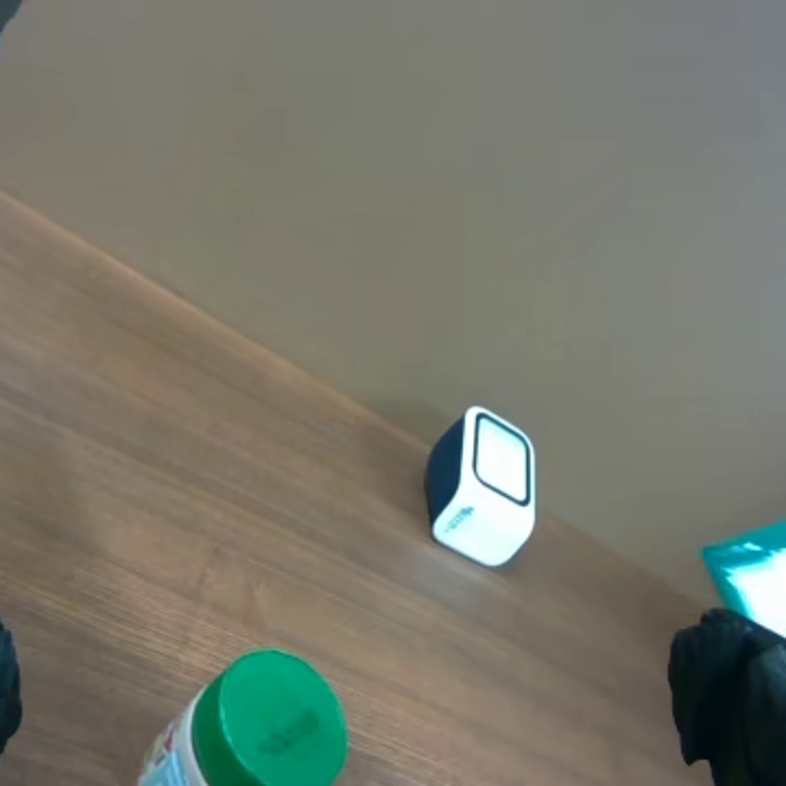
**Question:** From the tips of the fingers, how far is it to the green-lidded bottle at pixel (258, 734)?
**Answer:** 13.1 cm.

